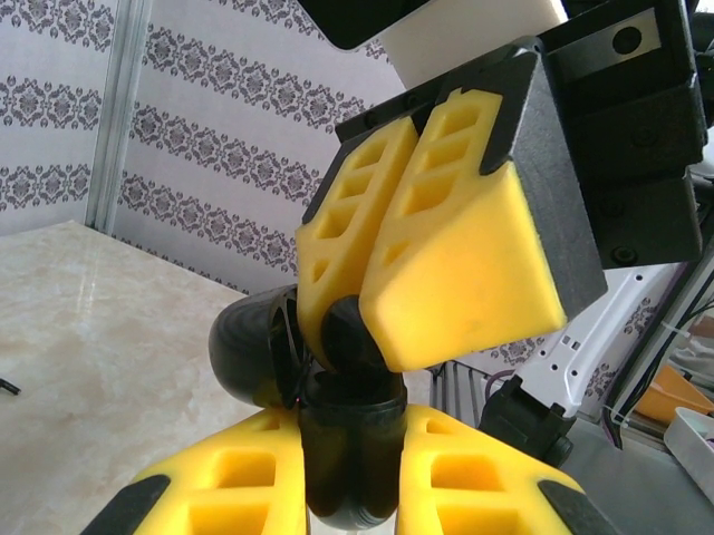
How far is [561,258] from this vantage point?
0.086m

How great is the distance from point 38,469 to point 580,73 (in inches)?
17.92

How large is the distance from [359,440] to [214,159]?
0.806 metres

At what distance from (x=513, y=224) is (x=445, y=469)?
0.138 ft

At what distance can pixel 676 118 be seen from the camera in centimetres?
10.3

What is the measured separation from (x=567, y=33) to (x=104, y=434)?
0.468m

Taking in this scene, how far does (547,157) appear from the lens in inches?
3.44

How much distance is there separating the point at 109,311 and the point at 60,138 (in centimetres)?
34.6

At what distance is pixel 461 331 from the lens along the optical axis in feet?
0.262

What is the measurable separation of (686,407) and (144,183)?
3.684ft

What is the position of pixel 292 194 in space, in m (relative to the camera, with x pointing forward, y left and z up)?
(0.790, 0.102, 0.138)

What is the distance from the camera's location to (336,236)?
10.7 cm

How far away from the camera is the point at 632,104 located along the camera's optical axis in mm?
106

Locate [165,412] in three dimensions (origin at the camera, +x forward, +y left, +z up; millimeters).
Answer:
(463, 195, -150)

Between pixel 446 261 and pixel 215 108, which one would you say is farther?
pixel 215 108

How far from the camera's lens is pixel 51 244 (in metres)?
0.704

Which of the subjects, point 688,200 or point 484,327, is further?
point 688,200

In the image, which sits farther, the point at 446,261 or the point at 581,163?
the point at 581,163

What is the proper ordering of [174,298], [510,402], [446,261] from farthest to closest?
[174,298]
[510,402]
[446,261]

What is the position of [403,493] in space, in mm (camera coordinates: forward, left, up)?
(61, -7, -31)

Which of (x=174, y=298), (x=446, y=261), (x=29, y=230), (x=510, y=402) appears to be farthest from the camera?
(x=29, y=230)

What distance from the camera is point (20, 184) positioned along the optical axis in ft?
2.257

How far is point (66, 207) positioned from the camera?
2.611 feet
